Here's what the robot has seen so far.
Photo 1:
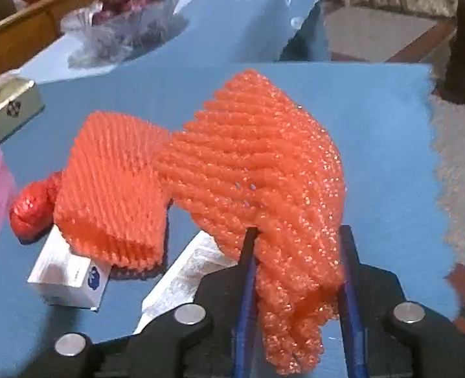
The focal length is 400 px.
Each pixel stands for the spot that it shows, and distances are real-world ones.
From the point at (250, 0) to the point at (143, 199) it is 66.6 cm.
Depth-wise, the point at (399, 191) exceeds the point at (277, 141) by 16.2 cm.
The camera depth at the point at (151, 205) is 31.5 cm.
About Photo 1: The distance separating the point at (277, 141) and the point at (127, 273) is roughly 21.2 cm.
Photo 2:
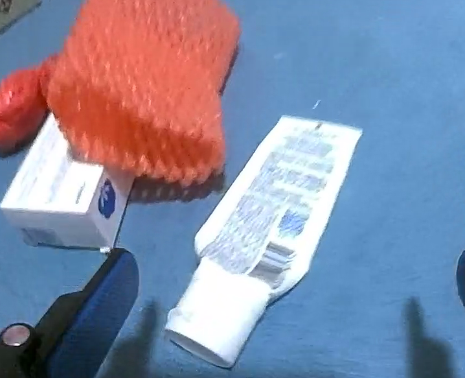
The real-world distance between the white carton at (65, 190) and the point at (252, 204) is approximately 8.6 cm.
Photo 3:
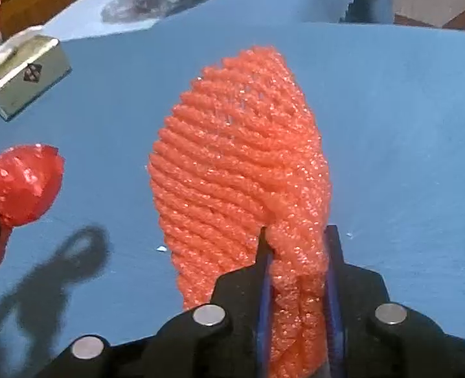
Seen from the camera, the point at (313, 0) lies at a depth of 52.7 cm.
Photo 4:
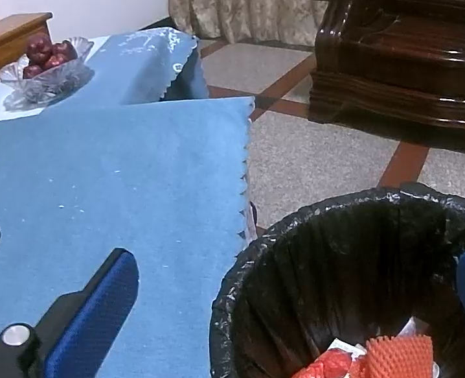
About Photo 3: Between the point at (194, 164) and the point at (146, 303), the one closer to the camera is the point at (194, 164).
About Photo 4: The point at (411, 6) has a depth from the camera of 157.5 cm.
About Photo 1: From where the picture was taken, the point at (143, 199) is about 31.4 cm away.
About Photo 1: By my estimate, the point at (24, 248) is 36.2 cm from the camera.
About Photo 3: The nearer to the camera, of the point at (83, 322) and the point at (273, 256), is the point at (273, 256).
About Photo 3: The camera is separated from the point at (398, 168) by 25.2 cm.
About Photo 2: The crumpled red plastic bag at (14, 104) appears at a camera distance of 23.0 cm.
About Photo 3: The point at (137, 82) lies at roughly 42.5 cm from the camera.
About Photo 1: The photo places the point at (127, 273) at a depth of 31.2 cm.
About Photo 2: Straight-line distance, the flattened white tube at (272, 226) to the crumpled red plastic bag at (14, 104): 18.5 cm.
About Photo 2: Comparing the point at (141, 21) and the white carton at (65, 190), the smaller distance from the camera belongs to the white carton at (65, 190).
